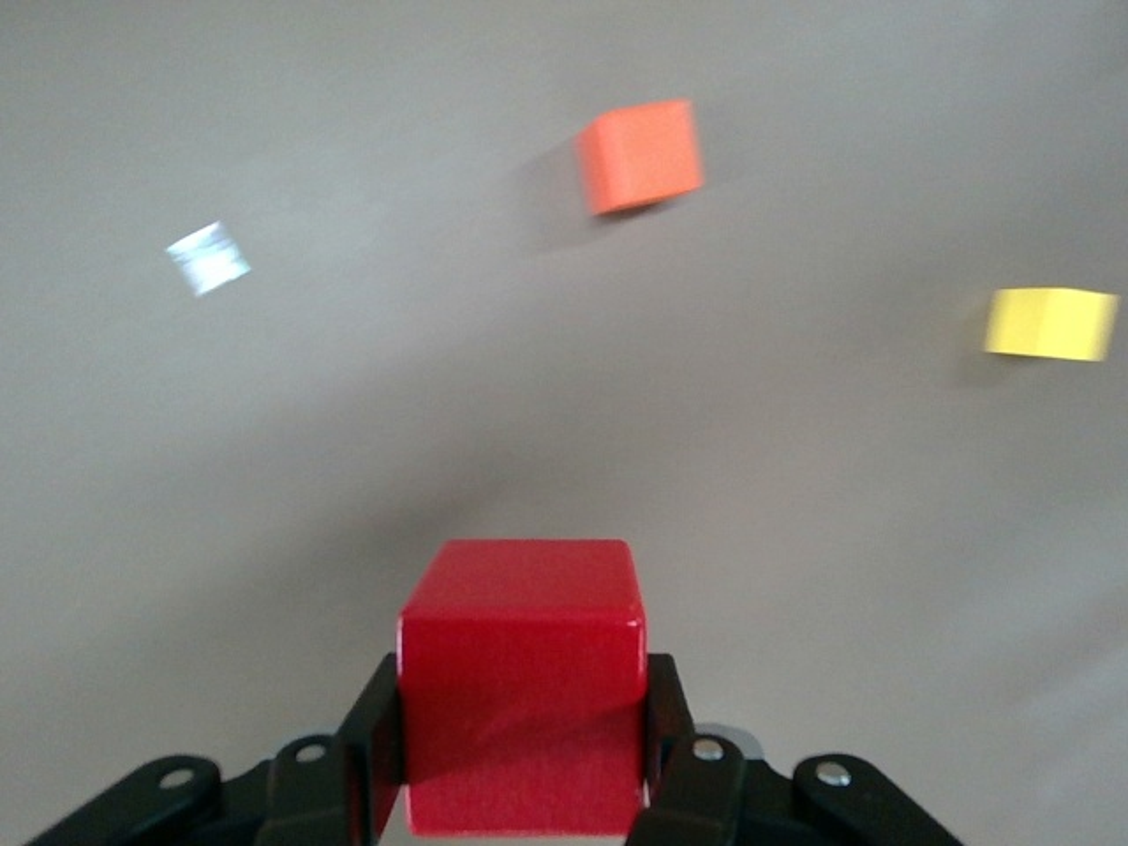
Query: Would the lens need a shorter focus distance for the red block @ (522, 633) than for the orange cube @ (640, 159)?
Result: yes
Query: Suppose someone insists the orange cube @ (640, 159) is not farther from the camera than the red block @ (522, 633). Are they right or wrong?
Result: wrong
